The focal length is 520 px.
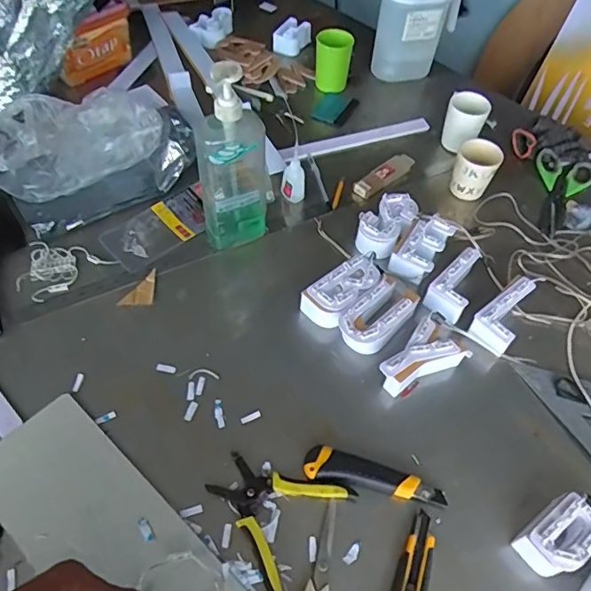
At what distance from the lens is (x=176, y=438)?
2.098 ft

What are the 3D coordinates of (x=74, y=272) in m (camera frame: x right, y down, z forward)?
(-0.328, -0.034, 0.768)

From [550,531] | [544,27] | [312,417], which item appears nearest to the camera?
[550,531]

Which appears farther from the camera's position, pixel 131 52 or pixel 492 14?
pixel 492 14

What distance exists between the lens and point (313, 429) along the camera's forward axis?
2.141 ft

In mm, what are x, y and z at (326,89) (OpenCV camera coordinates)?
(66, -442, 1106)

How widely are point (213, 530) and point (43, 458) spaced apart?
0.728 feet

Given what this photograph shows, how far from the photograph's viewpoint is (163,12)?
119.6 centimetres

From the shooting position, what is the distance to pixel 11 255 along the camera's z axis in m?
0.78

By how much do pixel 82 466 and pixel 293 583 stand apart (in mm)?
279

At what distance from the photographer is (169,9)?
1.22m

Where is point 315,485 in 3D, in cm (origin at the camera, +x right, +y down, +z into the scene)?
(2.3, 22.1, 59.9)

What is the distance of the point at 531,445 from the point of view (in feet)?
2.18

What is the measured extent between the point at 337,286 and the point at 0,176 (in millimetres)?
541

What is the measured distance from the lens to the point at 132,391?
672 millimetres

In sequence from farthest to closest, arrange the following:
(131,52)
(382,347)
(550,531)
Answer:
(131,52) > (382,347) > (550,531)

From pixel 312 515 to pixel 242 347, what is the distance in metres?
0.24

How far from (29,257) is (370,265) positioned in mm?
507

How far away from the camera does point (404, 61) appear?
1.11 m

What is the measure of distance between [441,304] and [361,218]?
18.3 centimetres

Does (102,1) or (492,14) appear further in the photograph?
(492,14)

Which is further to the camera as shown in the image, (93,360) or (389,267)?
(389,267)

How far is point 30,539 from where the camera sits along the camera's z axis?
1.850 ft
